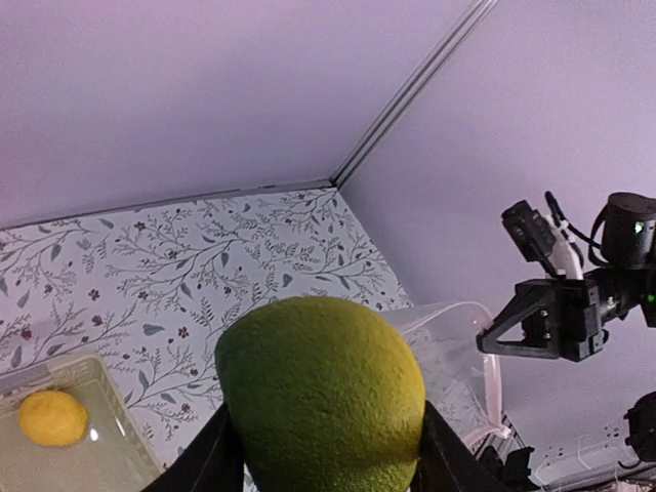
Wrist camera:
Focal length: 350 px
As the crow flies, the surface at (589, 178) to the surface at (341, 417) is 679 millimeters.
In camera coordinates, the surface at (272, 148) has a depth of 660 millimeters.
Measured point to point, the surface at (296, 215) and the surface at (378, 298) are 246 millimeters apart.
